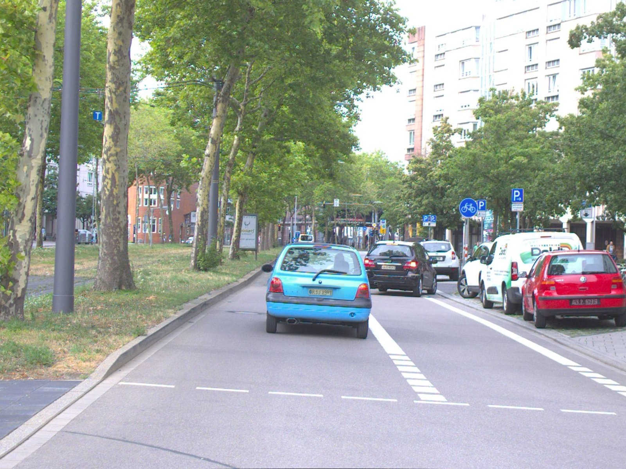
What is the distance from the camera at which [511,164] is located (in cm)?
5497

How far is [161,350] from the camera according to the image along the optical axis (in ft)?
54.5

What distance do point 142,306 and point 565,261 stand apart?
7781mm

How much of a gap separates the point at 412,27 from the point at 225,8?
7.68 metres

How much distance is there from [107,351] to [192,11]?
26.8 metres

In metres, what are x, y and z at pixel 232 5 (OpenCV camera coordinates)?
(-2.40, -6.82, 40.21)

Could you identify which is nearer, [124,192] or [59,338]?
[59,338]

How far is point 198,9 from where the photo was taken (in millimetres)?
40469

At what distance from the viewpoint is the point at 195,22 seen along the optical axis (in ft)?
149

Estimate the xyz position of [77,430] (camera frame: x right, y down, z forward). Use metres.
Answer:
(-1.78, 1.47, 10.14)

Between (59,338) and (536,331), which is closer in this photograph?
(59,338)

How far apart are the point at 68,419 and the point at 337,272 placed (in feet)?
30.5

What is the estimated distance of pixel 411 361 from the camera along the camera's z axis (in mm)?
17268

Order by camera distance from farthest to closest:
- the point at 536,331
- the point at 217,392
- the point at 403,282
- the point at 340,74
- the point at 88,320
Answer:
1. the point at 340,74
2. the point at 403,282
3. the point at 536,331
4. the point at 88,320
5. the point at 217,392

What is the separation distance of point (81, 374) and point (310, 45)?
106ft

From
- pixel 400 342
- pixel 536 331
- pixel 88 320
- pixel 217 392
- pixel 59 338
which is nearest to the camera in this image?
pixel 217 392

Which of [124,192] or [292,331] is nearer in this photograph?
[292,331]

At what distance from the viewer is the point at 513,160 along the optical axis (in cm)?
5653

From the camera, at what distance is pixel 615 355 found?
65.0 feet

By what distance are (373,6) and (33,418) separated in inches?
1266

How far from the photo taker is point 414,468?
929 cm

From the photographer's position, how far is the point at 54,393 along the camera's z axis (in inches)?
479

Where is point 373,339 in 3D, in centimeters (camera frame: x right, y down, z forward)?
(89, 152, 1955)
